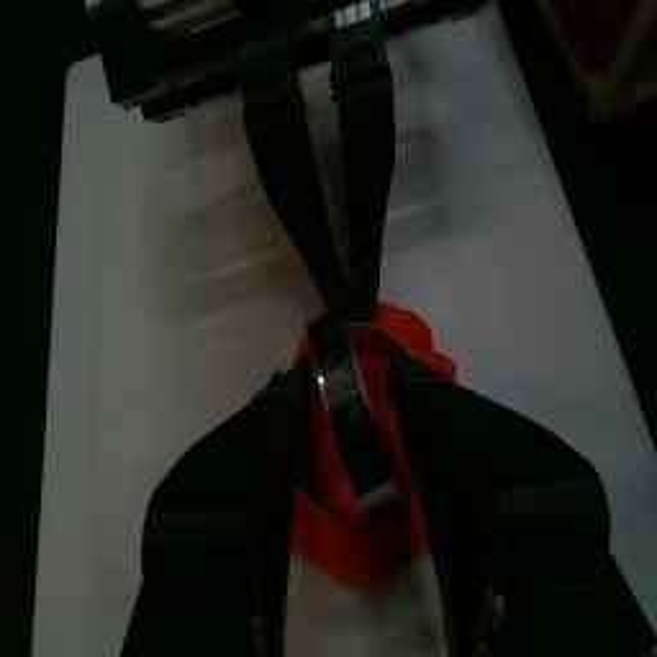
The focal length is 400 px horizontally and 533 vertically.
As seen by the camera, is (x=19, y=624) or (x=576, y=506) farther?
(x=19, y=624)

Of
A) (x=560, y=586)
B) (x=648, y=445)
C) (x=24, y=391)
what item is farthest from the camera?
(x=24, y=391)

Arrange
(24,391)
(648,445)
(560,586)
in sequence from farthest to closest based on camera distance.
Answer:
(24,391) → (648,445) → (560,586)

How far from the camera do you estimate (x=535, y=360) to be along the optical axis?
18.2cm

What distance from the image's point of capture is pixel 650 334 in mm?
178

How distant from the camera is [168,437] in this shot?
0.204m

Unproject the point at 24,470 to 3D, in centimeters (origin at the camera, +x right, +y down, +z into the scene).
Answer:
(-16.2, 5.7, 21.4)

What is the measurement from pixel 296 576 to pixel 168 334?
0.384 feet

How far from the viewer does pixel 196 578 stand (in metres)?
0.070

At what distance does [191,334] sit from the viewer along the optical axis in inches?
8.55

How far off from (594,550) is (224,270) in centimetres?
19.4

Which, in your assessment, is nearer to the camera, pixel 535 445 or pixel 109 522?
pixel 535 445

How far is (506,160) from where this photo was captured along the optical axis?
21.3 cm

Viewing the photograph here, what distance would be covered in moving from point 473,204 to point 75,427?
9.07 inches

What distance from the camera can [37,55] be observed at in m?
0.307

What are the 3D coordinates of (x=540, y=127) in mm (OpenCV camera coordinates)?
(116, -82, 216)

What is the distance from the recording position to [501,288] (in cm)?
19.4

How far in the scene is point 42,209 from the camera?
0.264 metres

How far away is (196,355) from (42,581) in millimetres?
110

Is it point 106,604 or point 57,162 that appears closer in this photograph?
point 106,604

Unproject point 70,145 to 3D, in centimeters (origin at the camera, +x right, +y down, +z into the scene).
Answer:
(-17.7, -9.5, 27.6)

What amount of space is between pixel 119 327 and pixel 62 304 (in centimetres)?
4.4

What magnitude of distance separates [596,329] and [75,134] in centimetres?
32.9
